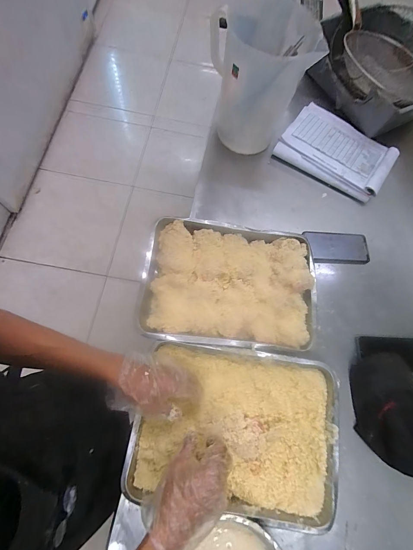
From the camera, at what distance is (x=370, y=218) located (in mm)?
763

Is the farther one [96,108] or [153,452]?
[96,108]

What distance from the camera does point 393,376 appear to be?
55.8 centimetres

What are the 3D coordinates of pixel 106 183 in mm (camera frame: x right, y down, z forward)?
(-660, -606, 1762)

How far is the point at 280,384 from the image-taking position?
21.81 inches

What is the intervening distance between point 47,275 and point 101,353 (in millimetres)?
1312

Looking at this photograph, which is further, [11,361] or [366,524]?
[366,524]

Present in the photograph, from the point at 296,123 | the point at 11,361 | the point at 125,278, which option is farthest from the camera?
the point at 125,278

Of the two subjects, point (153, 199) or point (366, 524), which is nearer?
point (366, 524)

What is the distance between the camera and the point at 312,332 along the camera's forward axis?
1.886 feet

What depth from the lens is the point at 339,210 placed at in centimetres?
74.8

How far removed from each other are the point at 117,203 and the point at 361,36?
145.9 cm

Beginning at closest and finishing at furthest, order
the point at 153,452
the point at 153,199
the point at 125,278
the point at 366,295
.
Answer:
the point at 153,452
the point at 366,295
the point at 125,278
the point at 153,199

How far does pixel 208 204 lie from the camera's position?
71.7cm

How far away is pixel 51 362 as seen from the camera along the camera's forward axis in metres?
0.402

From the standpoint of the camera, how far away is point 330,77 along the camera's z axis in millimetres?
869

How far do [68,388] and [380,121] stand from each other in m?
1.061

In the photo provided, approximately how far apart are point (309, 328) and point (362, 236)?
315mm

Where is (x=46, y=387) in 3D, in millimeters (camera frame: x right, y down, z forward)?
(-266, 187, 440)

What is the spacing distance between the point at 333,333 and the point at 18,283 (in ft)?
5.207

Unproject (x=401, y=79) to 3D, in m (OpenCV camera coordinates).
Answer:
(0.661, -0.663, 0.899)

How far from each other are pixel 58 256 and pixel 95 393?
1.383m

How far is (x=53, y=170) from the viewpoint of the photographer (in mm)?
1730
